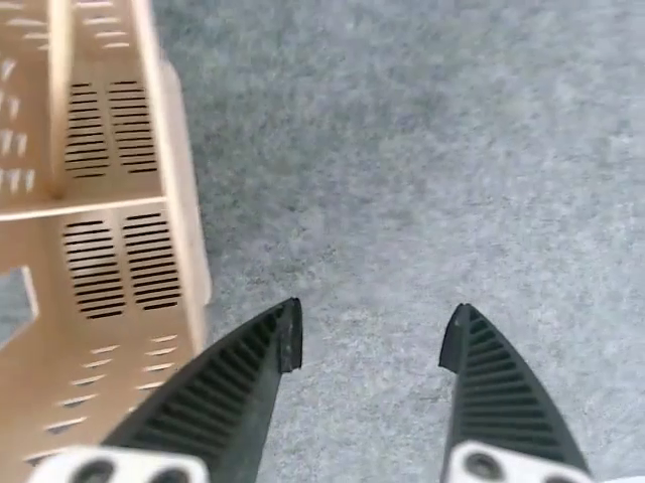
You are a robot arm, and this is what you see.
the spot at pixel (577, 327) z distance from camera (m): 0.342
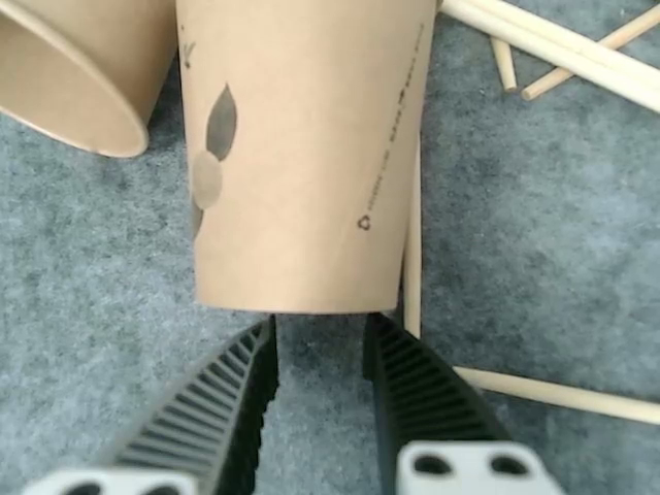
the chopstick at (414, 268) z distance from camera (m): 0.126
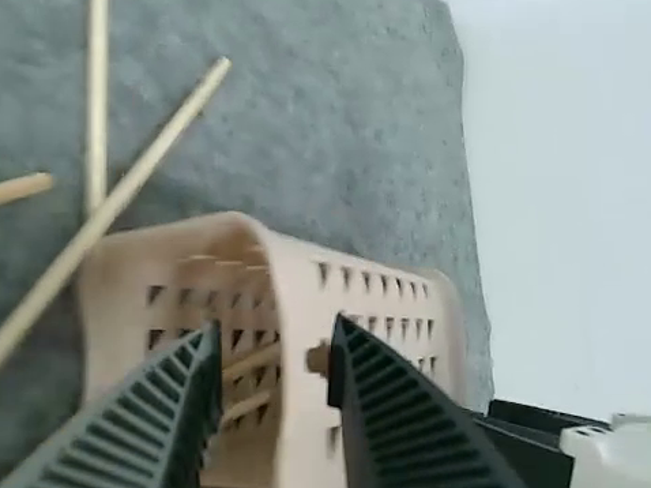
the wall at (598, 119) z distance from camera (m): 0.592
